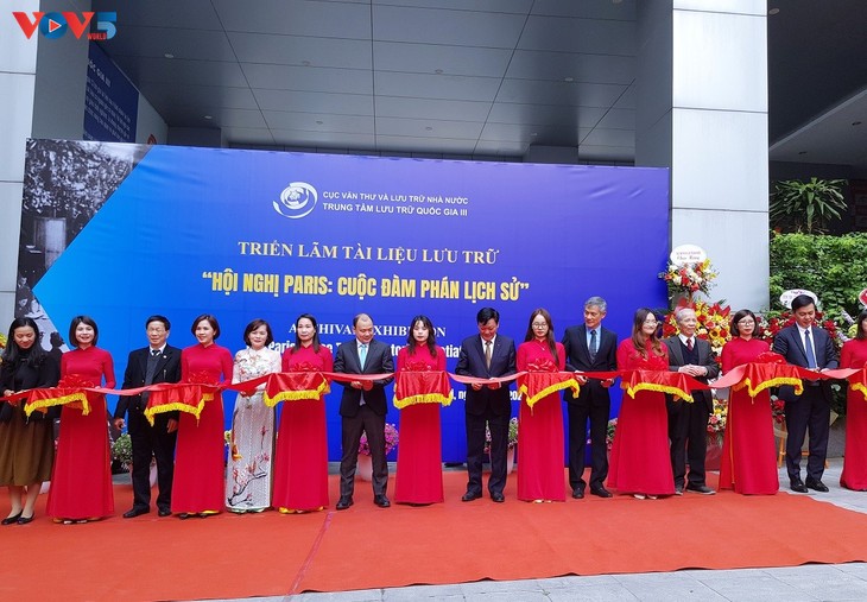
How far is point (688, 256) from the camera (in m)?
6.14
